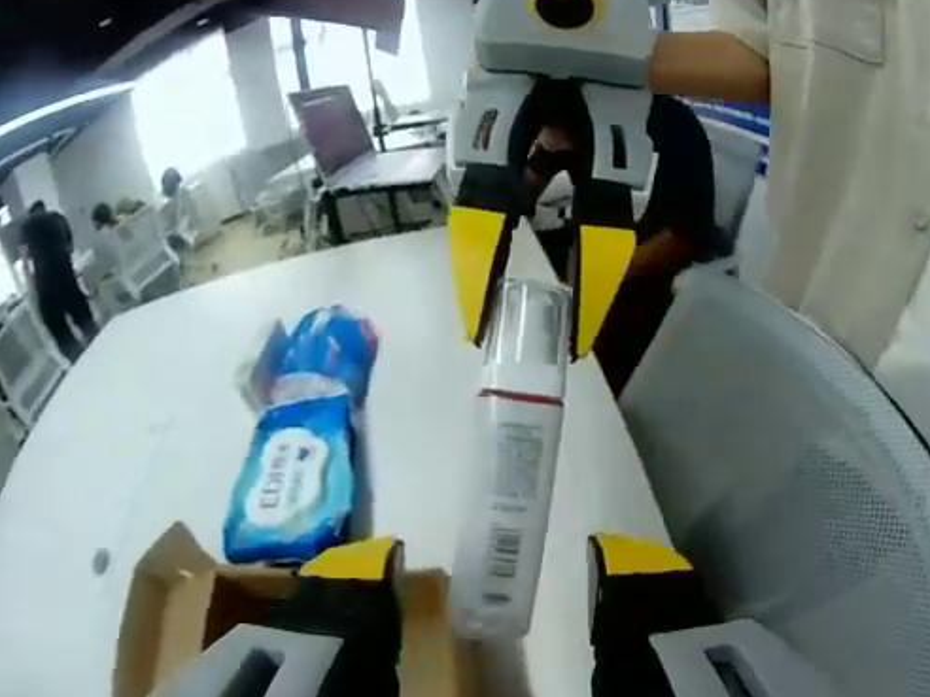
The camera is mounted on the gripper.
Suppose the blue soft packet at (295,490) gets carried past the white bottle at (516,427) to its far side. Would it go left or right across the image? right
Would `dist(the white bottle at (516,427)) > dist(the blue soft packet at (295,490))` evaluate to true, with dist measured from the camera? no
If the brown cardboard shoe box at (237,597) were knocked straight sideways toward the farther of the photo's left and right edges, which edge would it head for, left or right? right
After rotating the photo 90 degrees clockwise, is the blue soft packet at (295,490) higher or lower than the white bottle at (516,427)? higher
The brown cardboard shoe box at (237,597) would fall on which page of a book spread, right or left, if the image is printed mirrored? right
